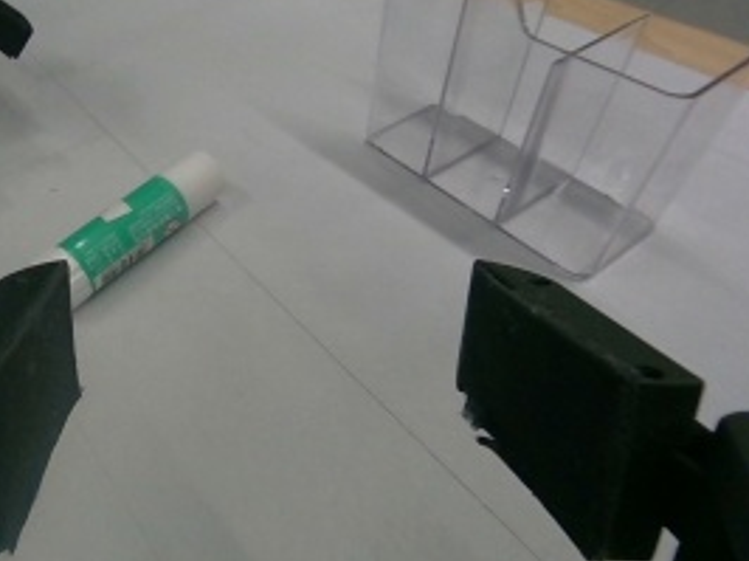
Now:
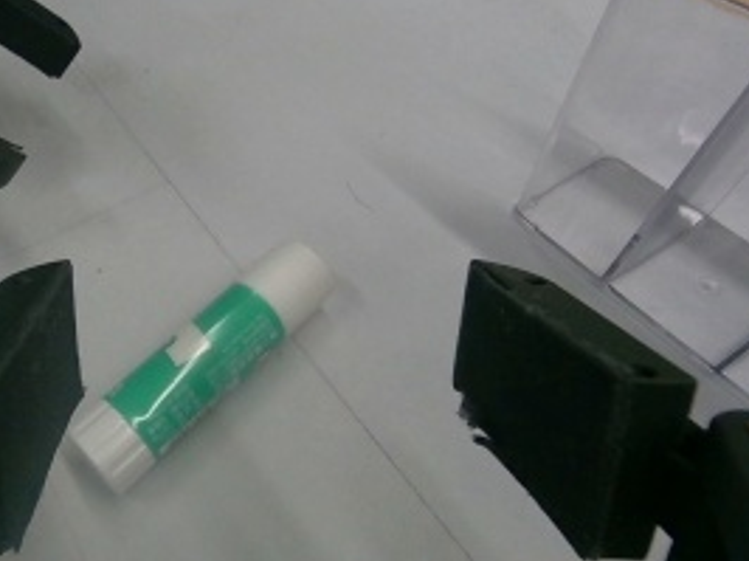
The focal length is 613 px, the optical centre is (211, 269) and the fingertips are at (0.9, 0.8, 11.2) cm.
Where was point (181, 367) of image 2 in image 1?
[110, 223]
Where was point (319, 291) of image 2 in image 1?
[215, 185]
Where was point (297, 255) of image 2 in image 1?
[199, 158]
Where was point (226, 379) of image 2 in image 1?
[143, 234]
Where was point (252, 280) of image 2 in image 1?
[165, 173]
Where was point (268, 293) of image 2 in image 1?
[176, 181]
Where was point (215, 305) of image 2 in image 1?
[138, 189]
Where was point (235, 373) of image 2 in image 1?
[149, 232]
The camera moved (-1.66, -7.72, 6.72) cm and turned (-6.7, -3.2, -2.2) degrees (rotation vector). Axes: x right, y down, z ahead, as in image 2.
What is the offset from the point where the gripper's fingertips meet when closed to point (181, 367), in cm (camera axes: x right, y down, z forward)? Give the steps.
Same point in image 1: (110, 223)
Lens distortion: small
Corrected for the turn = (110, 223) rotated by (6.7, 3.2, 2.2) degrees = (147, 147)
Parallax in y = 147 - 367 = -220 px
Pixels from centre = 147 - 269 = -122 px
Depth = (focal length * move down - pixels from centre * move ahead) / parallax = (613 * (-7.72) - (-122) * 6.72) / (-220) = (-4732.36 - (-819.84)) / (-220) = -3912.52 / (-220) = 17.8 cm
Right of the camera = (x - centre x) * depth / focal length = (181 - 211) * 17.8 / 613 = -0.9 cm
Down from the camera = (y - centre y) * depth / focal length = (367 - 269) * 17.8 / 613 = 2.8 cm
Offset = (right, down, depth) - fingertips = (-0.9, 2.8, 17.8) - (0.9, 0.8, 11.2) = (-1.8, 2.0, 6.6) cm
Between the fingers? no
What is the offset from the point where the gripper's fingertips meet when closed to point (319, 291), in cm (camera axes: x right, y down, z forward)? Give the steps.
Same point in image 1: (215, 185)
Lens distortion: small
Corrected for the turn = (215, 185) rotated by (6.7, 3.2, 2.2) degrees = (255, 111)
Parallax in y = 111 - 291 = -180 px
Pixels from centre = 111 - 269 = -158 px
Depth = (focal length * move down - pixels from centre * move ahead) / parallax = (613 * (-7.72) - (-158) * 6.72) / (-180) = (-4732.36 - (-1061.76)) / (-180) = -3670.6 / (-180) = 20.4 cm
Right of the camera = (x - centre x) * depth / focal length = (319 - 211) * 20.4 / 613 = 3.6 cm
Down from the camera = (y - centre y) * depth / focal length = (291 - 269) * 20.4 / 613 = 0.7 cm
Offset = (right, down, depth) - fingertips = (3.6, 0.7, 20.4) - (0.9, 0.8, 11.2) = (2.7, -0.1, 9.2) cm
Between the fingers? no
